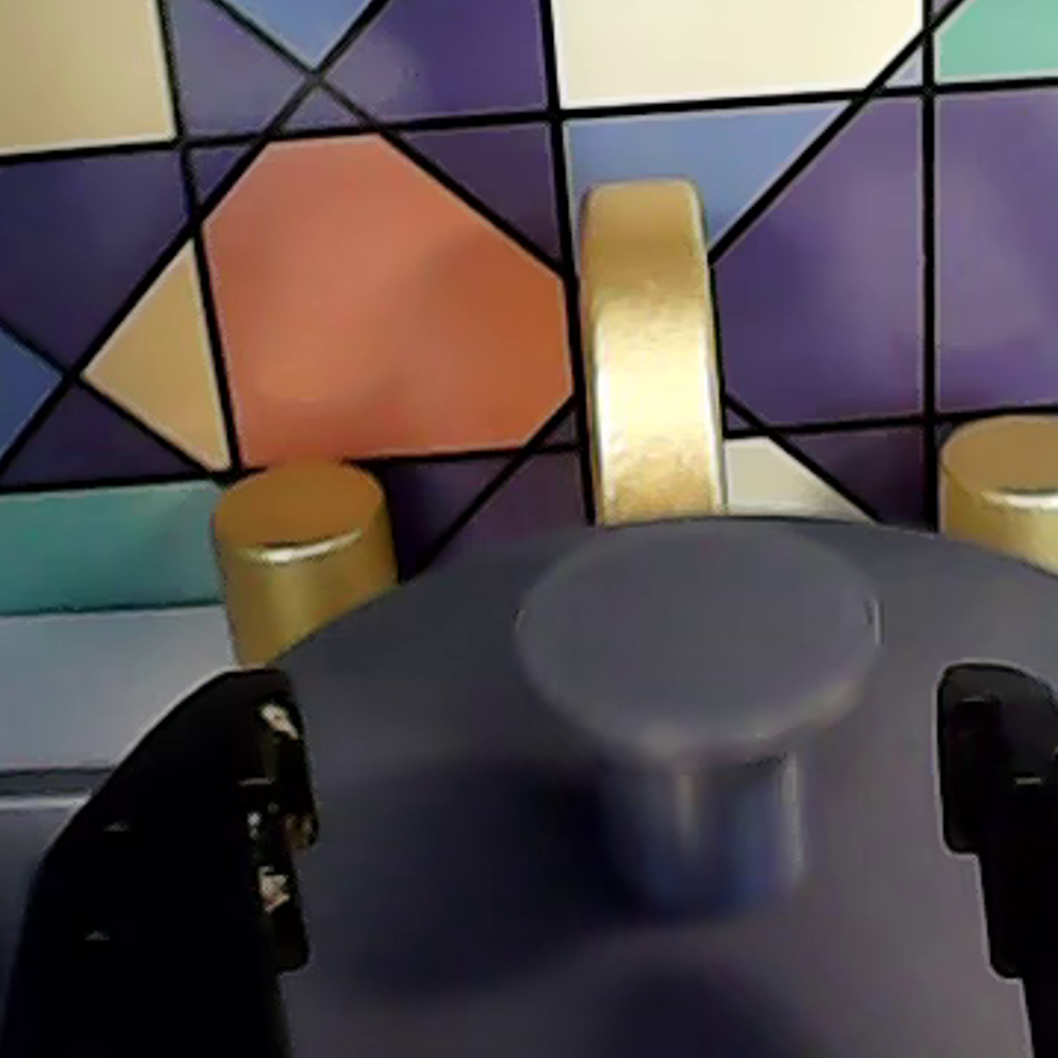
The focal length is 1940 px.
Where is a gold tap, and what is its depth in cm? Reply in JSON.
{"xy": [649, 352], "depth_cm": 25.6}
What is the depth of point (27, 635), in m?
0.341
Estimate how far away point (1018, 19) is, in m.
0.303
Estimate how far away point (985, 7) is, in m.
0.302
